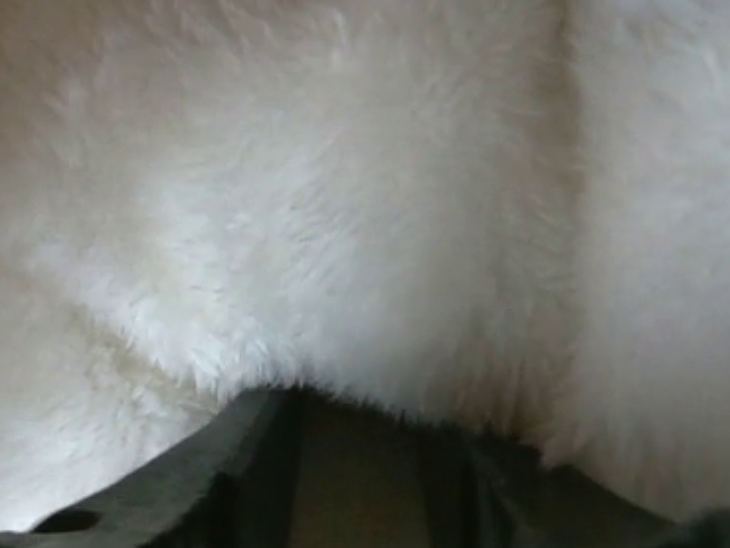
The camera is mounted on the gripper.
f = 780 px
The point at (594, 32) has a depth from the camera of 0.11 m.
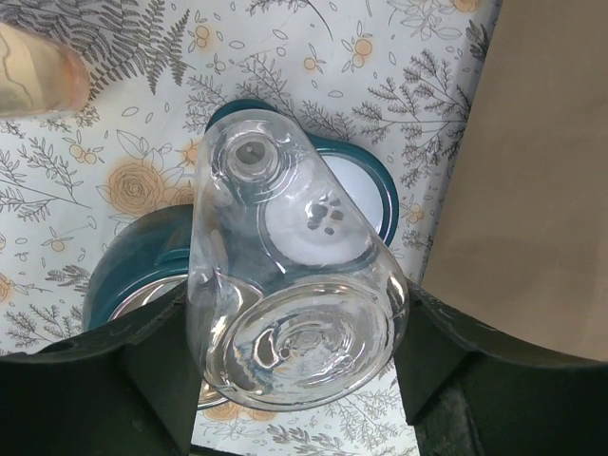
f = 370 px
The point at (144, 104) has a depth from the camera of 0.27 m.
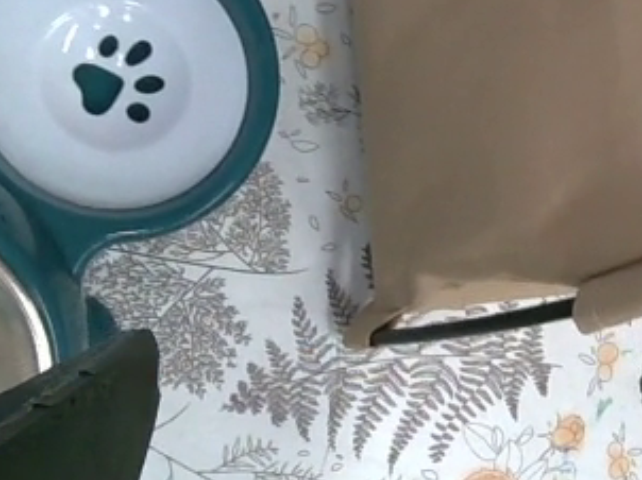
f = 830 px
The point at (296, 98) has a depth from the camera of 0.34 m.
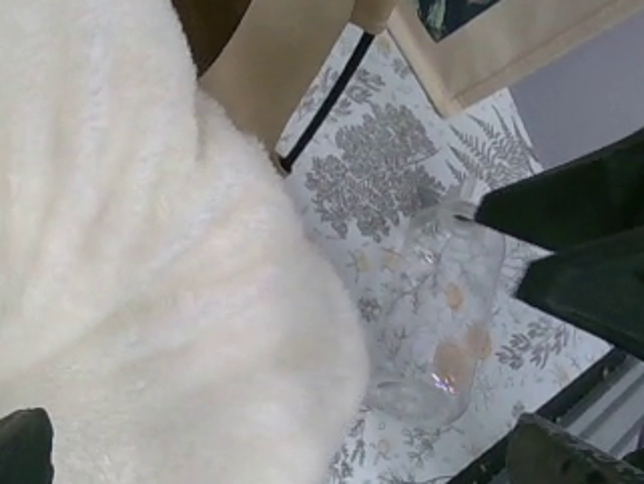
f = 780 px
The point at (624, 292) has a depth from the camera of 0.24 m.
